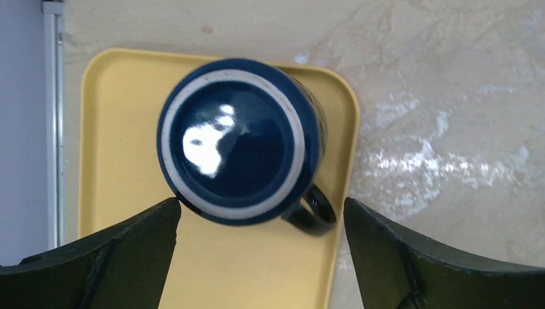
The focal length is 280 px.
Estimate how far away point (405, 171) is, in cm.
19.7
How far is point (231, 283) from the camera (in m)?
0.232
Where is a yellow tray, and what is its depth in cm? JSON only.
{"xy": [259, 266], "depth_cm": 22.5}
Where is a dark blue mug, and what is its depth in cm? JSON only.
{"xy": [243, 129], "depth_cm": 13.0}
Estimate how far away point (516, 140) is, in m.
0.181
